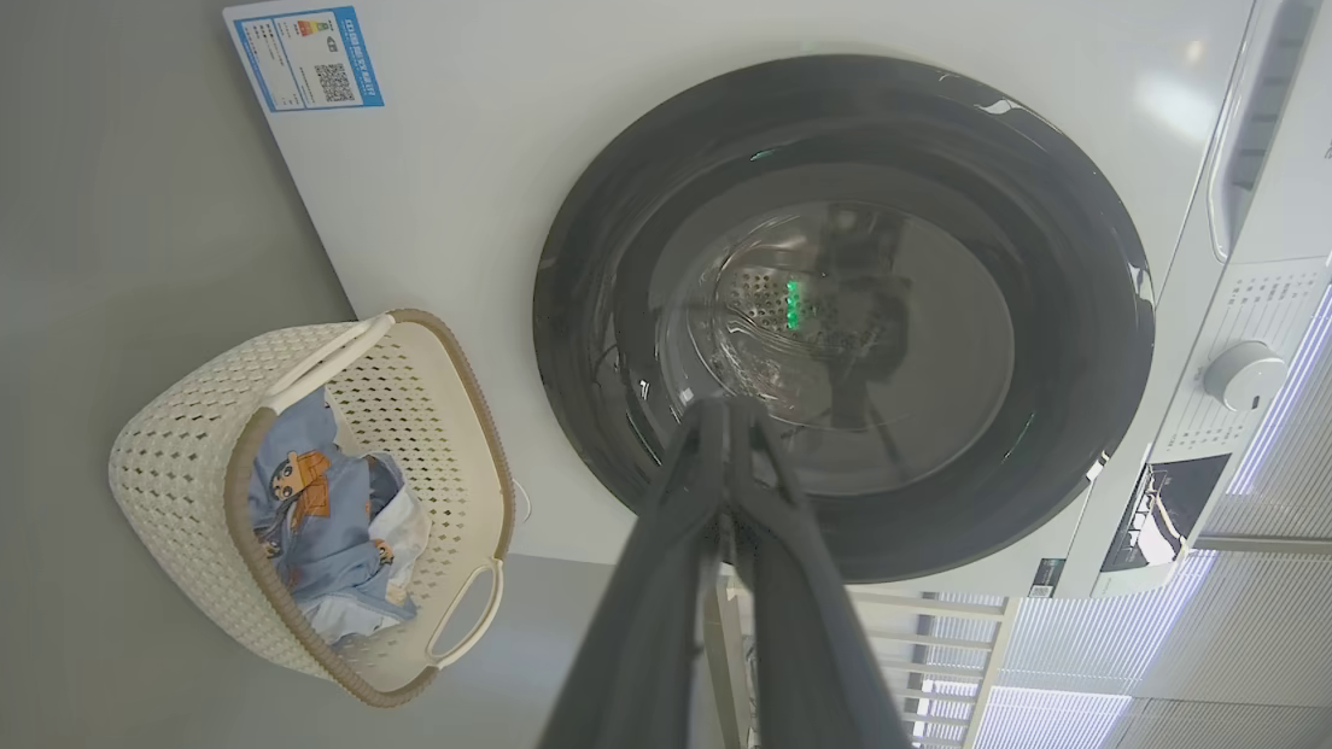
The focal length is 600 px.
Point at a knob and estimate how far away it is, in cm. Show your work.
Pixel: (1243, 375)
Opposite edges: (1219, 401), (1271, 350)
Apparent size = sqrt((1271 - 1219)^2 + (401 - 350)^2) = 73 px
Physical size ≈ 4.9 cm
Depth = focal length * physical size / apparent size = 600 * 4.9 / 73 = 40.3 cm
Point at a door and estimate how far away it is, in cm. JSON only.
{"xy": [839, 322], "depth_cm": 50.5}
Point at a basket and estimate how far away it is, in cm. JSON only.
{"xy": [188, 454], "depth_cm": 33.8}
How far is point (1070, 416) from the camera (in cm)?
44.1
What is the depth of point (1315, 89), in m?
0.330
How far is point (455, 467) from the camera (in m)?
0.569
